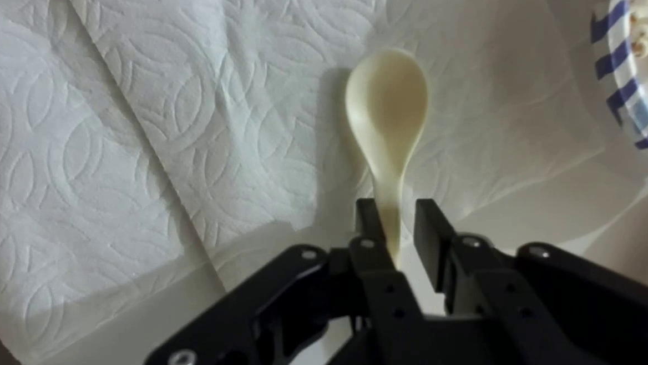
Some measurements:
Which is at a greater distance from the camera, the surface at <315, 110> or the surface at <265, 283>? surface at <315, 110>
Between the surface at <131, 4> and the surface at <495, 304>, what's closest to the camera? surface at <495, 304>
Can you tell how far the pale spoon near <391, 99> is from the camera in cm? 17.3
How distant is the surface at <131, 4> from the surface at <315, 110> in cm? 9.2
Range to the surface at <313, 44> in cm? 18.1
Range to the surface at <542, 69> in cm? 18.4
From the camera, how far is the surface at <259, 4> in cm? 17.8
